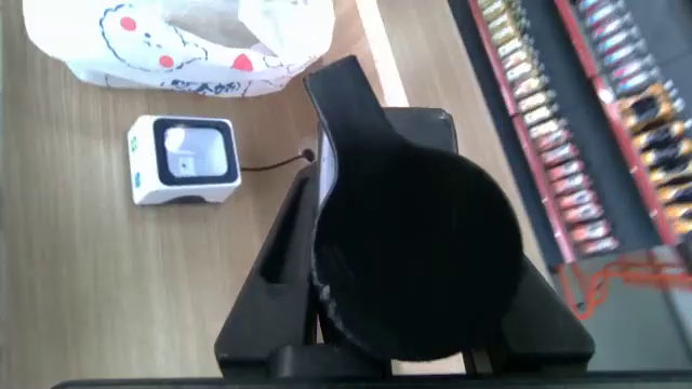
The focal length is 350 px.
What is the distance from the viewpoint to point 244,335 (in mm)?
71

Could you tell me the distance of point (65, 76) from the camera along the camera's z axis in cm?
39.9

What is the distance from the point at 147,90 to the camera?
18.12 inches

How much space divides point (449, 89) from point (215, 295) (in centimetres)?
39.3

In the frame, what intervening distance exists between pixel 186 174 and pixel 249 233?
0.427 feet

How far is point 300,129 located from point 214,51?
9.14 inches

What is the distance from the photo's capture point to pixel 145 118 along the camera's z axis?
0.387 metres

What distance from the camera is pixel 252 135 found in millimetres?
553

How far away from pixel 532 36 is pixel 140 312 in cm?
119.0

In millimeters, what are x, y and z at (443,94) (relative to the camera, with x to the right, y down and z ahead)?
(121, -122, 433)

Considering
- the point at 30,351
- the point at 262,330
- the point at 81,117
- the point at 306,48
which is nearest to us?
the point at 262,330

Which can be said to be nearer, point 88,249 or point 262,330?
point 262,330

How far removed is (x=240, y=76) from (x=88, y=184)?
8.72 inches

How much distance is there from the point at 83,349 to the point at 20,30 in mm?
346

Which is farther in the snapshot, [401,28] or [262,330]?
[401,28]

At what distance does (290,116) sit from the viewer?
0.622m

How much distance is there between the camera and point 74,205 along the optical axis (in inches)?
14.55

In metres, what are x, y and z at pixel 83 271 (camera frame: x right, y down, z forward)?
(-0.269, 0.080, 0.359)

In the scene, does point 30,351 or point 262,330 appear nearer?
point 262,330

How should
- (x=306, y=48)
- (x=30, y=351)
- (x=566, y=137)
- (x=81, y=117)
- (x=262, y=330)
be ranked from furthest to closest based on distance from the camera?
1. (x=566, y=137)
2. (x=306, y=48)
3. (x=81, y=117)
4. (x=30, y=351)
5. (x=262, y=330)

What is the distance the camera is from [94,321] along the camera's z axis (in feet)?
1.161

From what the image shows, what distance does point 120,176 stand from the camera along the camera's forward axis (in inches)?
16.05

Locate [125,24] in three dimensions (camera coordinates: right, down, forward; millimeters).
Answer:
(-218, -168, 347)
